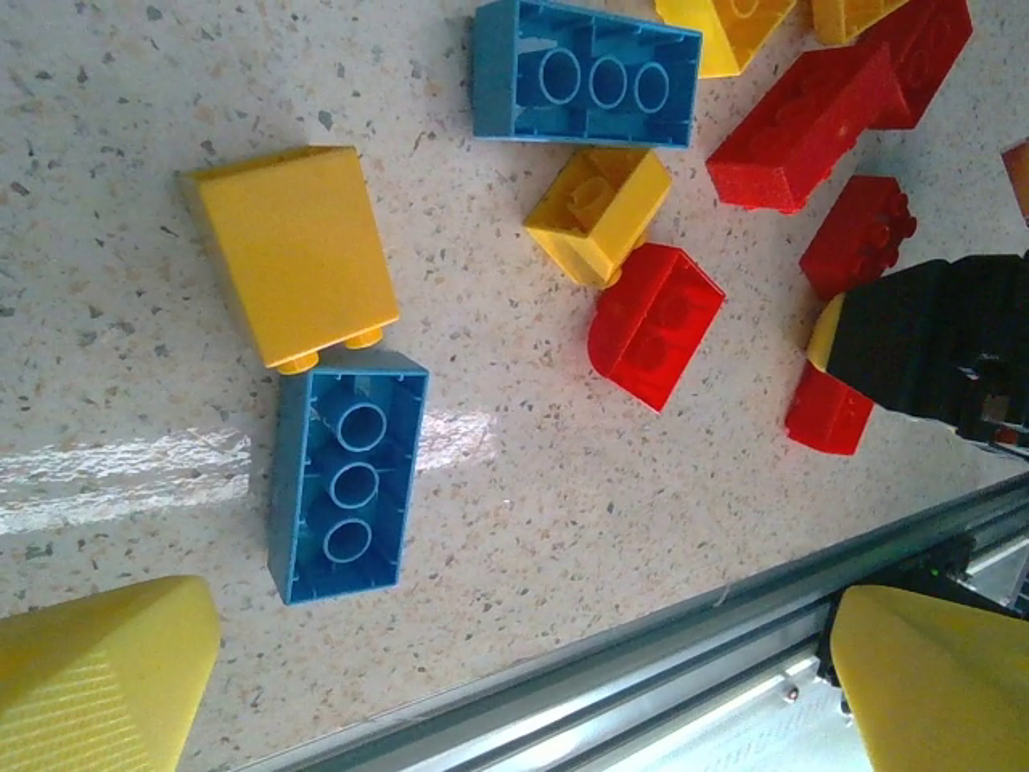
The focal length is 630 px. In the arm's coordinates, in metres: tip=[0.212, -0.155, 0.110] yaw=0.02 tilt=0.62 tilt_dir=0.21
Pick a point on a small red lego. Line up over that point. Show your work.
Small red lego: pixel (651, 320)
Going straight down, the gripper lands at: (338, 430)
Offset right in the picture ~ 0.106 m
Offset up in the picture ~ 0.012 m
Picture right, in the arm's axes = (cos(yaw), sin(yaw)) = (cos(0.02), sin(0.02)) = (1.000, 0.020)
Picture up, in the arm's axes = (-sin(yaw), cos(yaw)) = (-0.020, 1.000)
Move = offset right * picture right + offset up * picture up = 0.106 * (1.000, 0.020) + 0.012 * (-0.020, 1.000) = (0.106, 0.014) m
New position = tip + move = (0.212, -0.155) + (0.106, 0.014) = (0.318, -0.141) m
Distance to move = sqrt(0.106**2 + 0.014**2) = 0.107 m
Lined up before moving (within 0.02 m)? 0.107 >= 0.02, so no
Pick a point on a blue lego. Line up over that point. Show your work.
Blue lego: pixel (563, 73)
Going straight down, the gripper lands at: (338, 430)
Offset right in the picture ~ 0.068 m
Offset up in the picture ~ 0.084 m
Picture right, in the arm's axes = (cos(yaw), sin(yaw)) = (cos(0.02), sin(0.02)) = (1.000, 0.020)
Picture up, in the arm's axes = (-sin(yaw), cos(yaw)) = (-0.020, 1.000)
Move = offset right * picture right + offset up * picture up = 0.068 * (1.000, 0.020) + 0.084 * (-0.020, 1.000) = (0.066, 0.085) m
New position = tip + move = (0.212, -0.155) + (0.066, 0.085) = (0.278, -0.070) m
Distance to move = sqrt(0.066**2 + 0.085**2) = 0.108 m
Lined up before moving (within 0.02 m)? 0.108 >= 0.02, so no
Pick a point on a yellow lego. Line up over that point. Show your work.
Yellow lego: pixel (291, 229)
Going straight down, the gripper lands at: (338, 430)
Offset right in the picture ~ -0.008 m
Offset up in the picture ~ 0.051 m
Picture right, in the arm's axes = (cos(yaw), sin(yaw)) = (cos(0.02), sin(0.02)) = (1.000, 0.020)
Picture up, in the arm's axes = (-sin(yaw), cos(yaw)) = (-0.020, 1.000)
Move = offset right * picture right + offset up * picture up = -0.008 * (1.000, 0.020) + 0.051 * (-0.020, 1.000) = (-0.009, 0.051) m
New position = tip + move = (0.212, -0.155) + (-0.009, 0.051) = (0.203, -0.104) m
Distance to move = sqrt((-0.009)**2 + 0.051**2) = 0.052 m
Lined up before moving (within 0.02 m)? 0.052 >= 0.02, so no
